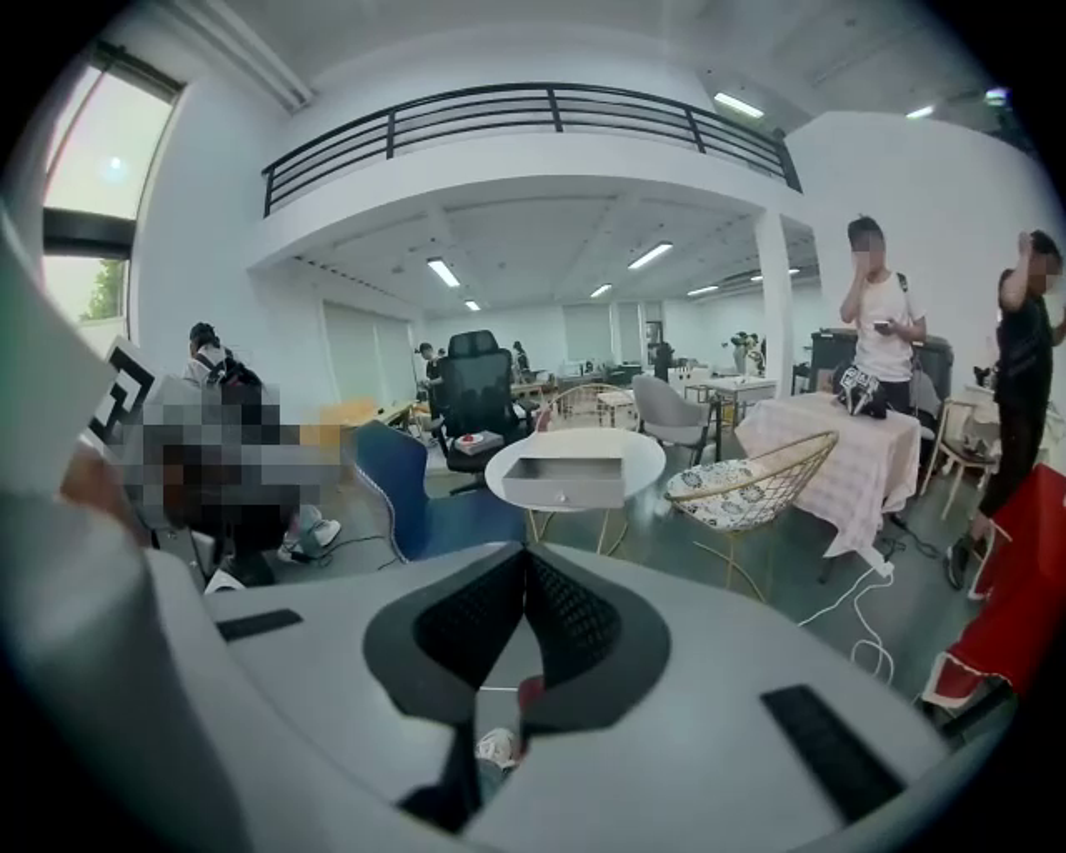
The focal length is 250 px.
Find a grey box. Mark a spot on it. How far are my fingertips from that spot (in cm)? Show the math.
Where the fingertips would meet: at (514, 540), depth ~ 10.7 cm
Grey box: at (545, 490), depth ~ 46.7 cm
Ahead = object depth - fingertip depth = 46.7 - 10.7 = 36.0 cm
Right of the fingertips ~ 3.6 cm
Down from the fingertips ~ 7.7 cm
Total distance = sqrt(ahead**2 + right**2 + down**2) = sqrt(36.0**2 + 3.6**2 + 7.7**2) = 37.0 cm
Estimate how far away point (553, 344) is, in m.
5.64
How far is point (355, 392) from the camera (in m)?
3.62
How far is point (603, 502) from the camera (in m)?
0.43
